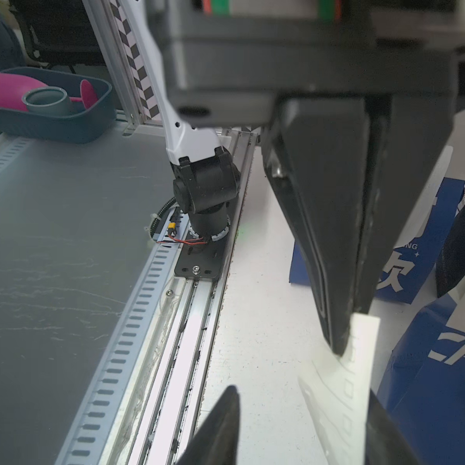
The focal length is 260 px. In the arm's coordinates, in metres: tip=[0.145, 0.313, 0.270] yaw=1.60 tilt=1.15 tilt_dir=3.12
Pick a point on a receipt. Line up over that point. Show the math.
Receipt: pixel (345, 402)
Spot straight below the gripper: (252, 442)
Offset right in the picture ≈ 0.018 m
Offset up in the picture ≈ -0.006 m (measured in the arm's xy plane; from this camera angle, the point appears above the landing spot)
Picture right, in the arm's axes = (cos(yaw), sin(yaw)) = (cos(1.60), sin(1.60)) = (-0.029, 1.000)
Picture up, in the arm's axes = (-sin(yaw), cos(yaw)) = (-1.000, -0.029)
Move = offset right · picture right + offset up · picture up = 0.018 · (-0.029, 1.000) + (-0.006) · (-1.000, -0.029) = (0.005, 0.018) m
Target = tip + move = (0.145, 0.313) + (0.005, 0.018) = (0.150, 0.331) m
Distance to move = √(0.005² + 0.018²) = 0.019 m
Lined up before the move (within 0.02 m)? 0.019 < 0.02, so yes
